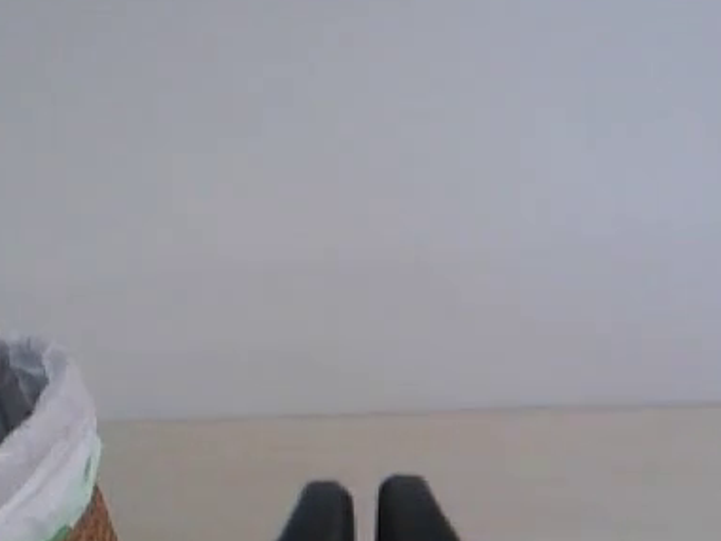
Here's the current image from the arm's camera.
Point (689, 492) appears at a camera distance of 0.765 m.
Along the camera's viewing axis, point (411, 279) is 0.841 m out.
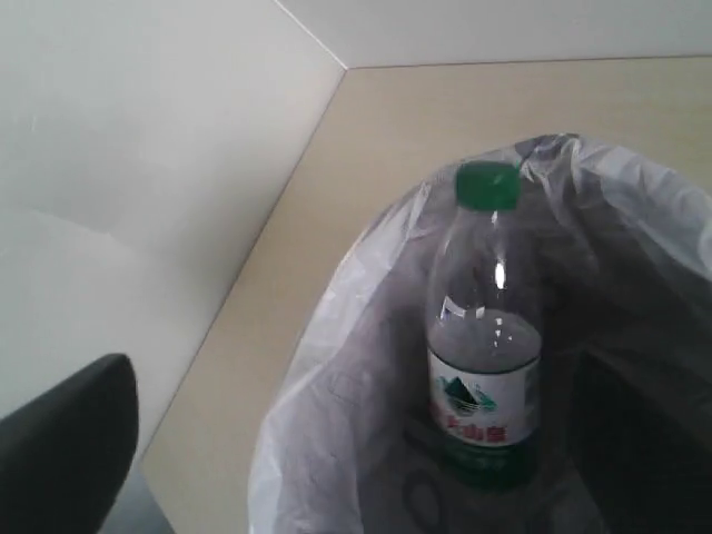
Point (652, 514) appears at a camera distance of 0.074 m.
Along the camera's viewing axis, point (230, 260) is 0.802 m out.
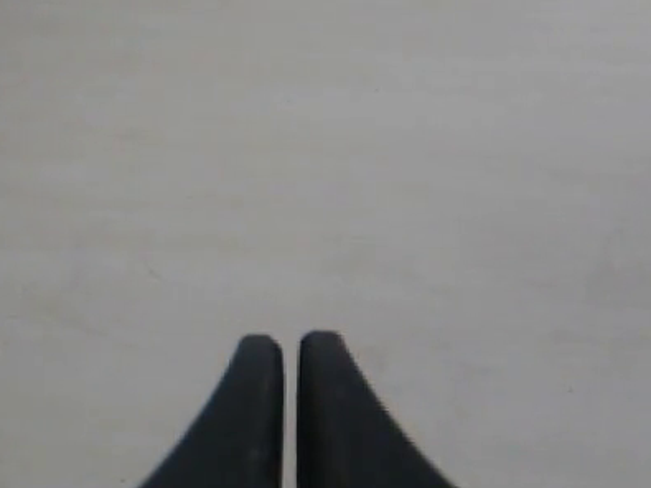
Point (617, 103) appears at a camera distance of 0.518 m.
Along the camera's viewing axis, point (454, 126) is 0.495 m out.
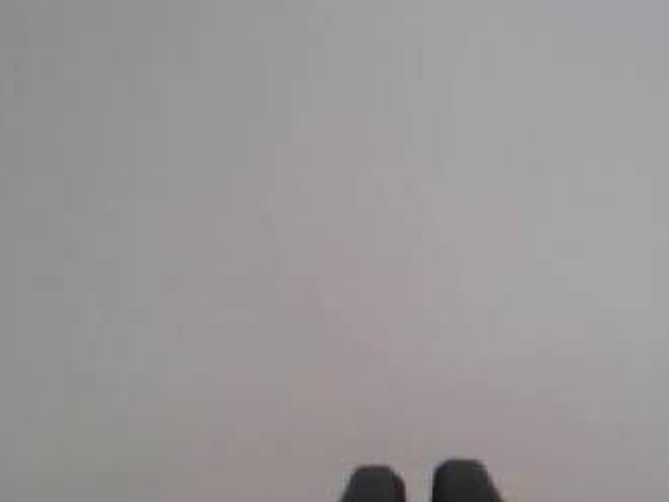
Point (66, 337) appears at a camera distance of 0.851 m.
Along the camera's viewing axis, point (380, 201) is 0.774 m out.
